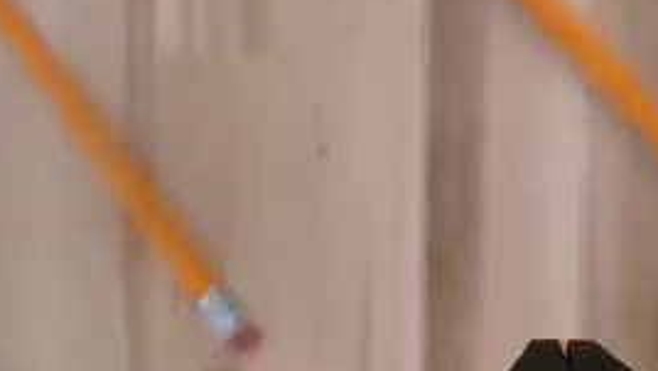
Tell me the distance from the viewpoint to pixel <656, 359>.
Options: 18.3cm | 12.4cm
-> 18.3cm
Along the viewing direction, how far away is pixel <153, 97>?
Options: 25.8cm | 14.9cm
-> 25.8cm
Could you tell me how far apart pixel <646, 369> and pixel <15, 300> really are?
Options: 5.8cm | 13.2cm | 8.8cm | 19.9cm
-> 19.9cm
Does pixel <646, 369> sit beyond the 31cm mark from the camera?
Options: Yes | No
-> No
